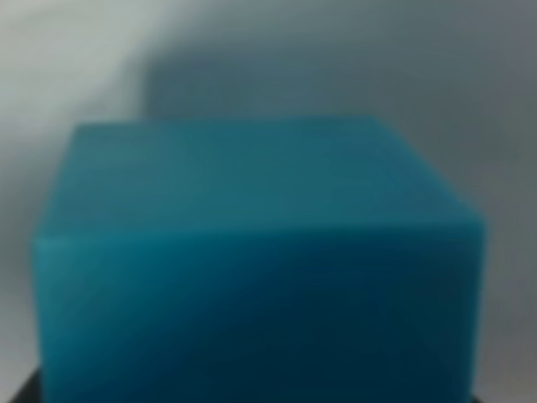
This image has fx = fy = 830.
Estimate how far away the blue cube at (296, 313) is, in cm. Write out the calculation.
True size ≈ 4.4 cm
Endpoints: (37, 313), (477, 313)
Size in the image = 477 - 37 = 440 px
Depth = focal length · true size / size in the image = 830 · 4.4 / 440 = 8.3 cm
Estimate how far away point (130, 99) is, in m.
0.132
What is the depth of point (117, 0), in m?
0.129
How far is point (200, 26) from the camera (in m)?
0.129
